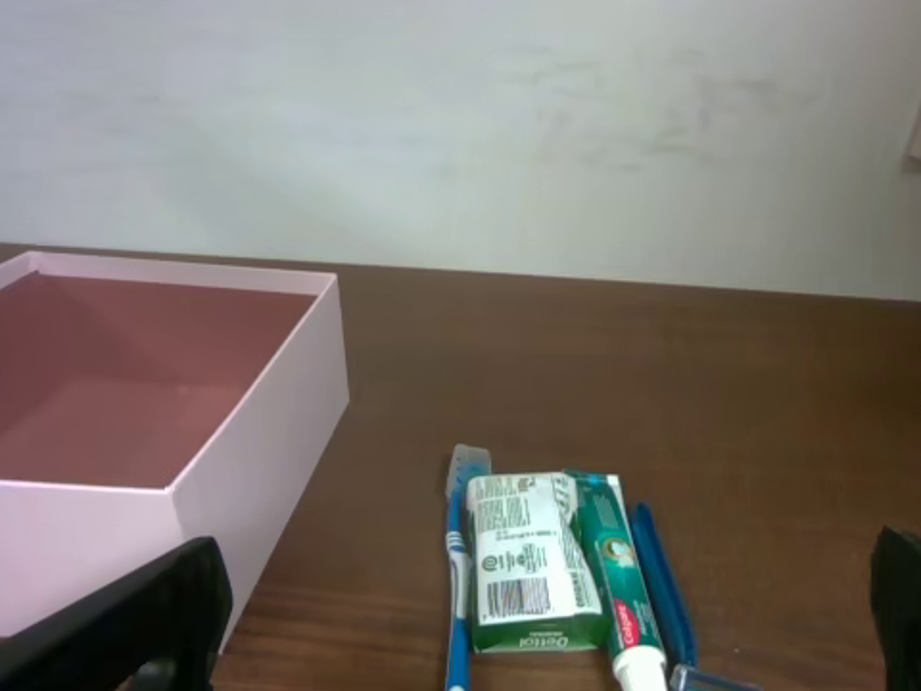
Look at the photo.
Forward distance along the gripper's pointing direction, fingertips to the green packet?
4.5 inches

